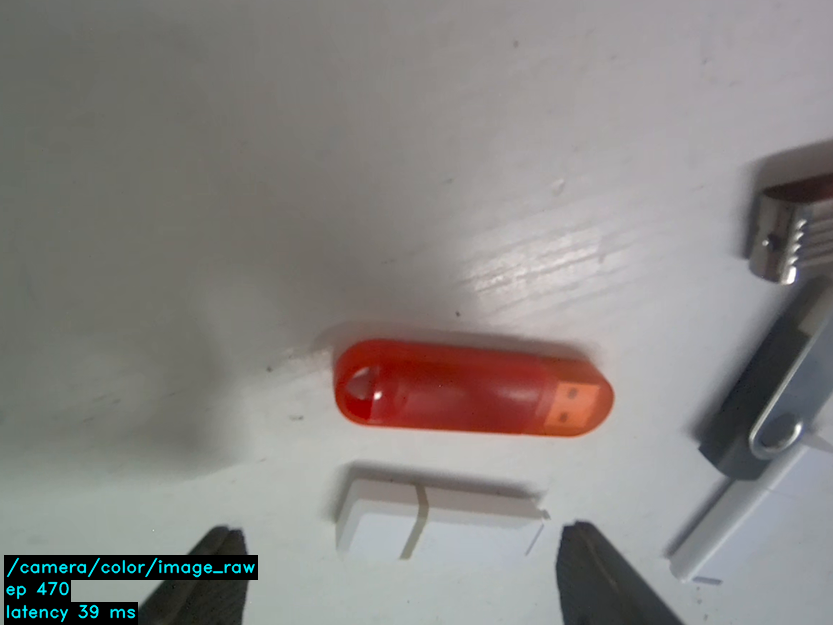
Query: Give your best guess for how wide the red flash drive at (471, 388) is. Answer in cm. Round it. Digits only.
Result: 2
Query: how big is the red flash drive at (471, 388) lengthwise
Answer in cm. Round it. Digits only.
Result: 6
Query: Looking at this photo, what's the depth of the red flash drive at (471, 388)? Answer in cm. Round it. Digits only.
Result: 10
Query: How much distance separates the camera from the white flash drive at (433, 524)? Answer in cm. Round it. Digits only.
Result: 12
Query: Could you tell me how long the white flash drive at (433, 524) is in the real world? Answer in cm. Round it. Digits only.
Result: 6
